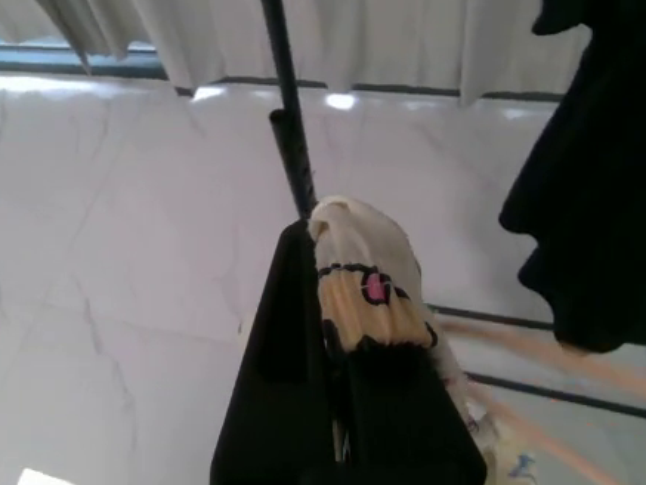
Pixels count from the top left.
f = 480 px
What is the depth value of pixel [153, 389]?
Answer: 1177 mm.
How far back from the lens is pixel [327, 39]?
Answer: 1432 mm.
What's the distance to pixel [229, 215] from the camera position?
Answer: 1412 mm.
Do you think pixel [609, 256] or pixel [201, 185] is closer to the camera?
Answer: Pixel [609, 256].
